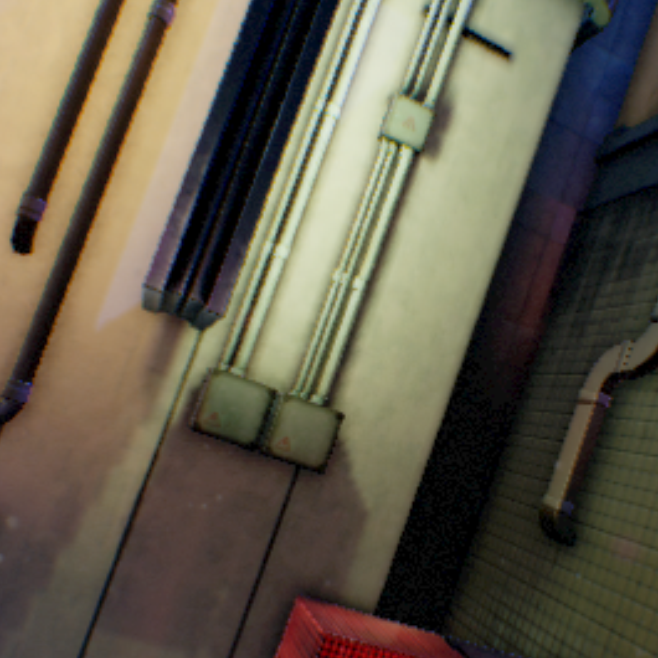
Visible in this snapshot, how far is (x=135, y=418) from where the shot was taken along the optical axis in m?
5.29

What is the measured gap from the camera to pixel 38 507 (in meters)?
5.13

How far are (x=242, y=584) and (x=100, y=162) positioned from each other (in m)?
2.86

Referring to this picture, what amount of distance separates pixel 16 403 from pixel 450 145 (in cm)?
340

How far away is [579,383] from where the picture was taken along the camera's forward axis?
7528 millimetres

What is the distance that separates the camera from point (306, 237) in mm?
5606

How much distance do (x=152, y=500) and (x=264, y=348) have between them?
4.08 ft

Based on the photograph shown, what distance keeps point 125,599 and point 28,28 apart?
3.62m

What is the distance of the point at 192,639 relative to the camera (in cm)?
527

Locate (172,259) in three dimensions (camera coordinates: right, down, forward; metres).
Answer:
(-0.69, -0.30, 3.78)

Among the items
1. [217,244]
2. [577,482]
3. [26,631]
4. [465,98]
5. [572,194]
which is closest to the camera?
[217,244]

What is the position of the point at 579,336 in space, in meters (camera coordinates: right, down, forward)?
(2.57, 0.10, 7.90)

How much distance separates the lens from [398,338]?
18.7ft

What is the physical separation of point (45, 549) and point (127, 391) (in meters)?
1.12

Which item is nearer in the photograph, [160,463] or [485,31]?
[160,463]

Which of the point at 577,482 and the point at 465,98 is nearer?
the point at 465,98

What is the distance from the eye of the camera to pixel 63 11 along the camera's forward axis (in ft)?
17.6

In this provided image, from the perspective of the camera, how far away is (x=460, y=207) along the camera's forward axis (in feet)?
19.2

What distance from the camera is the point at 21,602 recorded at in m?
5.07

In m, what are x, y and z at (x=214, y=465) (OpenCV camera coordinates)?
(-0.75, 0.94, 5.37)

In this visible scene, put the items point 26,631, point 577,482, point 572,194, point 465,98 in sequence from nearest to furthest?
point 26,631, point 465,98, point 577,482, point 572,194

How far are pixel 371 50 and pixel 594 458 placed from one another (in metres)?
3.81

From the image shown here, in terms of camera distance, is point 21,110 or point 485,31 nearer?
point 21,110
